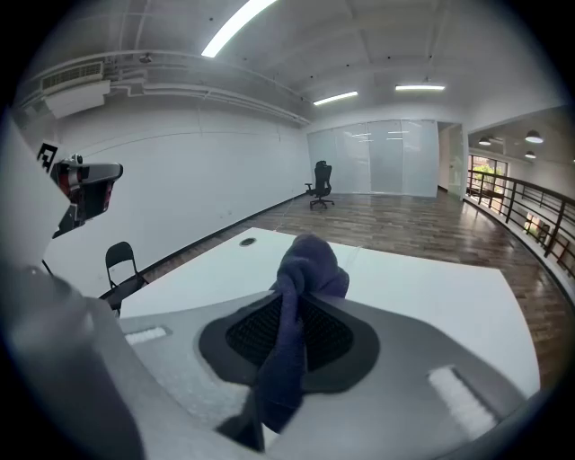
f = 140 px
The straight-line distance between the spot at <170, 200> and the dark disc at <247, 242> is 2.31 m.
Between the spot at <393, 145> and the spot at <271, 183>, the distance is 3.51 m.
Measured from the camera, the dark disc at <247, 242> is 0.47 m away.
